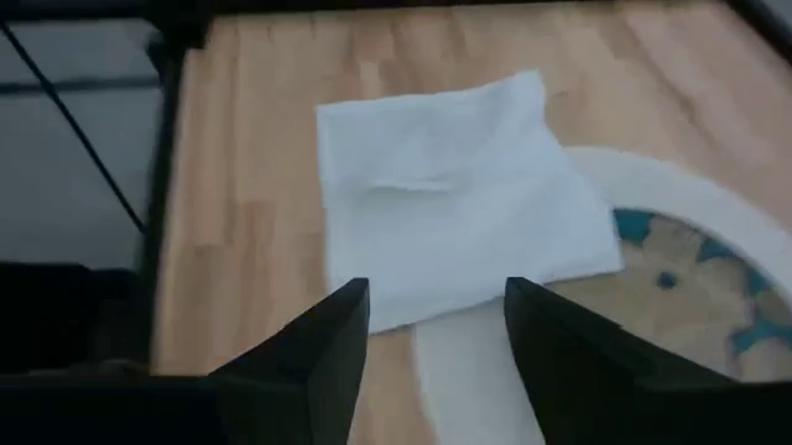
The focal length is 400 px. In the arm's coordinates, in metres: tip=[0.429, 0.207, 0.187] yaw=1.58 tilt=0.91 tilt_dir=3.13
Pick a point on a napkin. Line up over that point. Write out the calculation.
Napkin: pixel (458, 197)
Where the gripper would land: (405, 400)
Gap right in the picture ≈ 0.050 m
Gap up in the picture ≈ 0.171 m
Picture right, in the arm's axes = (cos(yaw), sin(yaw)) = (cos(1.58), sin(1.58)) = (-0.009, 1.000)
Picture up, in the arm's axes = (-sin(yaw), cos(yaw)) = (-1.000, -0.009)
Move = gap right · picture right + gap up · picture up = 0.050 · (-0.009, 1.000) + 0.171 · (-1.000, -0.009) = (-0.171, 0.048) m
Target = tip + move = (0.429, 0.207) + (-0.171, 0.048) = (0.258, 0.255) m
Length of the move = √((-0.171)² + 0.048²) = 0.178 m
Lined up already (within 0.02 m)? 0.178 ≥ 0.02, so no
